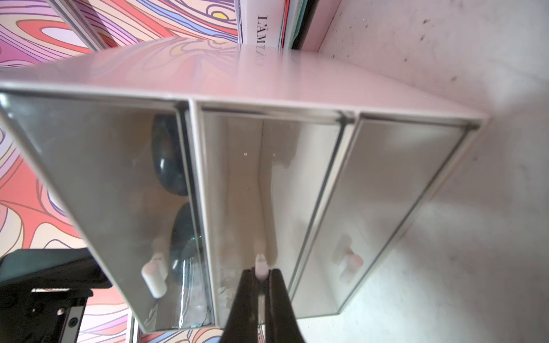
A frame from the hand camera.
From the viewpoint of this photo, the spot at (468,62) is 7.1cm away.
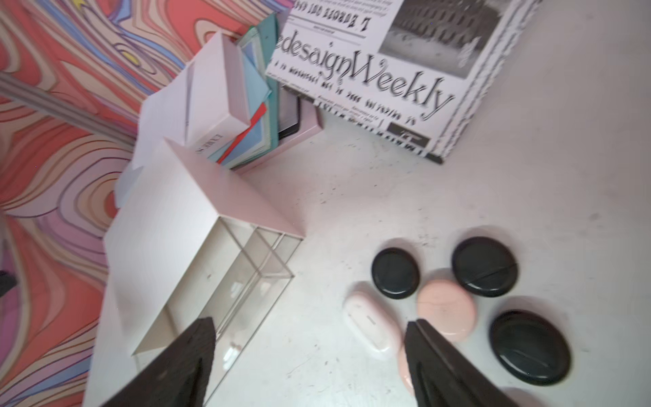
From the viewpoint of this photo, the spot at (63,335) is 51.7cm away.
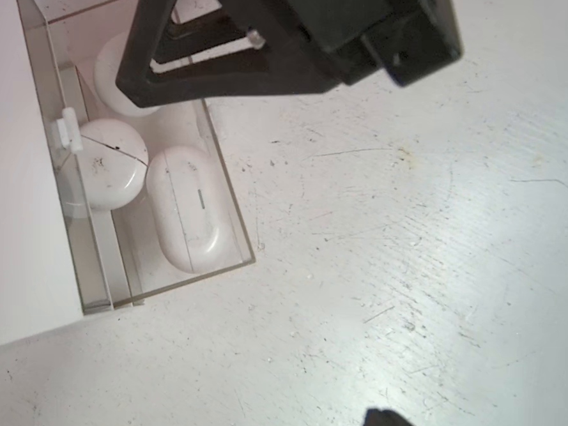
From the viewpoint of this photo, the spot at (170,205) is 21.7cm away.
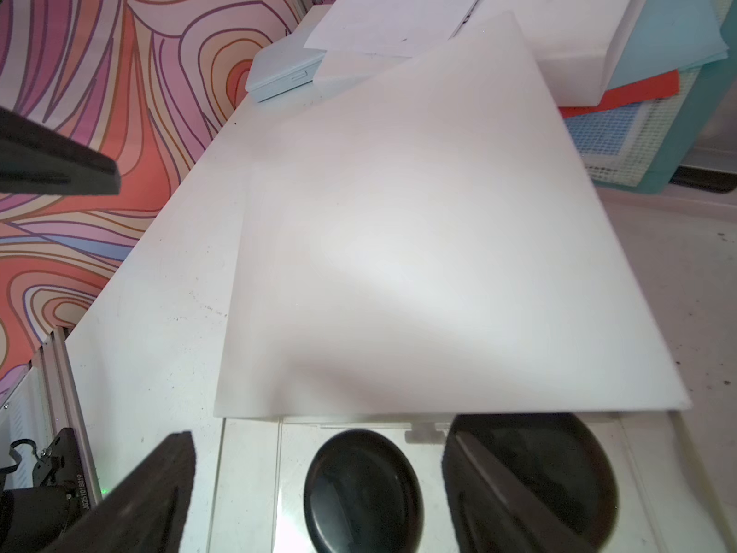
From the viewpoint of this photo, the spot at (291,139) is 18.8cm away.
